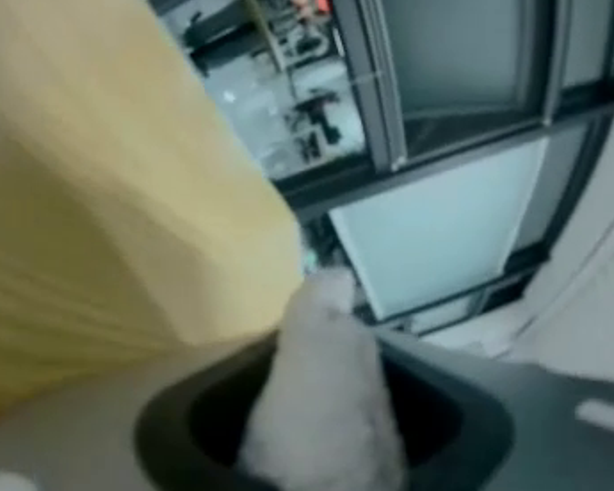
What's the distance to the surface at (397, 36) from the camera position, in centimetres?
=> 82.5 cm
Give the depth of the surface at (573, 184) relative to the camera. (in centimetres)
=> 139.2 cm
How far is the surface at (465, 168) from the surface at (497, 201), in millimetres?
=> 428 mm
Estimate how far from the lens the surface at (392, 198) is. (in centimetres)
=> 123.5 cm
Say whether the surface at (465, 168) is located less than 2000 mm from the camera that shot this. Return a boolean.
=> true
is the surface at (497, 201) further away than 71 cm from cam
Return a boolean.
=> true
